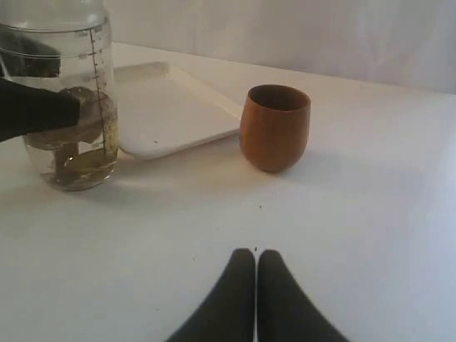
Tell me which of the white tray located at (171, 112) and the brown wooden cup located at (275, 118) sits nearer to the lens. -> brown wooden cup
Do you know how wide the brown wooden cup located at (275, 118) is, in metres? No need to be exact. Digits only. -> 0.07
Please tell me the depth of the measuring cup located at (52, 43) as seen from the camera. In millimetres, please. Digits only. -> 307
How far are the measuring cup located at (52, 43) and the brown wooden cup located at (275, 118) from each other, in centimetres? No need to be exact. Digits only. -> 20
